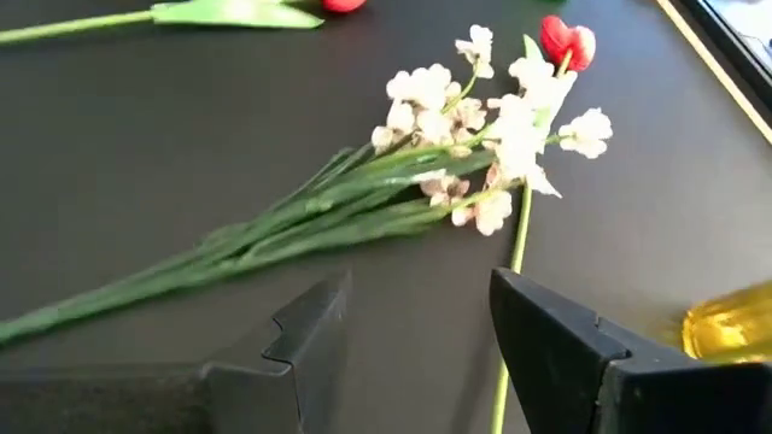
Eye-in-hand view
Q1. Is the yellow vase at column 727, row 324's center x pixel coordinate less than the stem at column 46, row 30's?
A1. No

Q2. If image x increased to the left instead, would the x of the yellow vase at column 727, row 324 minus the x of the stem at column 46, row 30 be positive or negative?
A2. Negative

